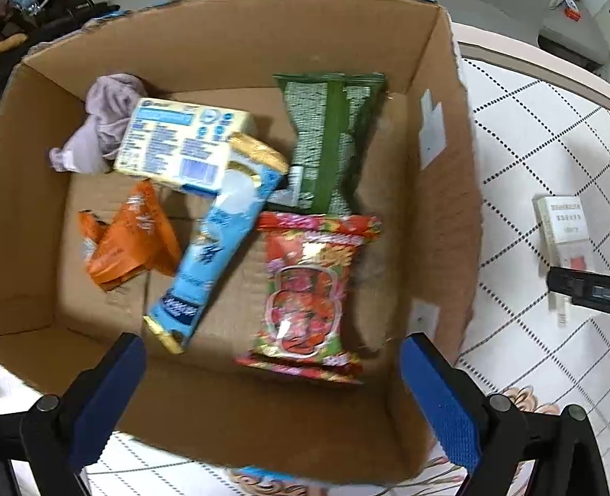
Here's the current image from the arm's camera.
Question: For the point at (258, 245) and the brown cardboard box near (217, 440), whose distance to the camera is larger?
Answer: The point at (258, 245) is further away.

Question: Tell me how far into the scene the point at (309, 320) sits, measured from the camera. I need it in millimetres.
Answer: The depth is 193 millimetres.

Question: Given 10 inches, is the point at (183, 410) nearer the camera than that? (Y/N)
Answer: Y

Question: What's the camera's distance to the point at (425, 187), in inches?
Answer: The depth is 7.4 inches.

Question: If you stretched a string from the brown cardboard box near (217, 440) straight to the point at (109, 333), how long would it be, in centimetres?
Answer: Estimated: 16.6 centimetres.

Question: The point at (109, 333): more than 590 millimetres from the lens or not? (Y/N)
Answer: N

